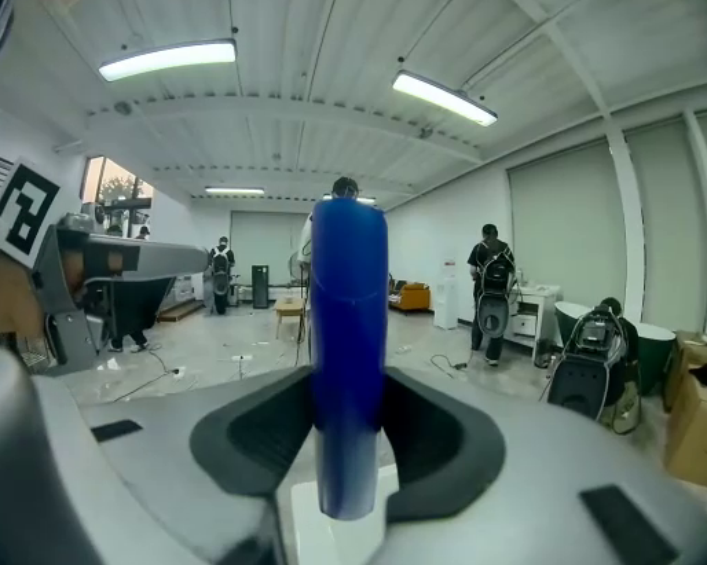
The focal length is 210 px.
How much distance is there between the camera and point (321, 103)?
187.3 centimetres

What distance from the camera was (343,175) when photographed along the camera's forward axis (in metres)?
3.988

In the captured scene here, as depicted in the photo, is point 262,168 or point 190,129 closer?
point 190,129

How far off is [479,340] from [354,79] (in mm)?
3379

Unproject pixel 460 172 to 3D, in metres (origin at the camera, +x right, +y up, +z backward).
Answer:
(1.958, 1.958, -3.256)

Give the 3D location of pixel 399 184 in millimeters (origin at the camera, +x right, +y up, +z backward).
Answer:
(1074, 2222, -4417)

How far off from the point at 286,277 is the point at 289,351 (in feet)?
11.063

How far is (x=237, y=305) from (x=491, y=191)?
6.285m

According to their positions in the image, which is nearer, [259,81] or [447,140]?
[259,81]

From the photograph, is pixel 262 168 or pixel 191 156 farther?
pixel 262 168

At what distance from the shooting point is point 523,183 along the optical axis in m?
2.427

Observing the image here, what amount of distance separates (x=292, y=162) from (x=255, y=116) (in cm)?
164.7

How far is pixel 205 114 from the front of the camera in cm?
155.8

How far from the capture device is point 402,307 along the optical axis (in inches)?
178.57

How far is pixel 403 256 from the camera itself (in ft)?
17.760

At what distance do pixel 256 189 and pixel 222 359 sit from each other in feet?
10.715

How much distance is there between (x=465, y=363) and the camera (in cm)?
222.2

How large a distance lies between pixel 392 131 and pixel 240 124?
6.646 ft

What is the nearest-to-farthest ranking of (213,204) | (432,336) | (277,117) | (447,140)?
(277,117) → (447,140) → (432,336) → (213,204)

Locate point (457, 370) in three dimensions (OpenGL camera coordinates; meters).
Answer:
(1.124, -0.969, -2.088)

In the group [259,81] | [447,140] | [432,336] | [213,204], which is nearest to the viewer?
[259,81]

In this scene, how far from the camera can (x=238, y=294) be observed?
5370 mm

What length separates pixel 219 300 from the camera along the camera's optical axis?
445.3cm
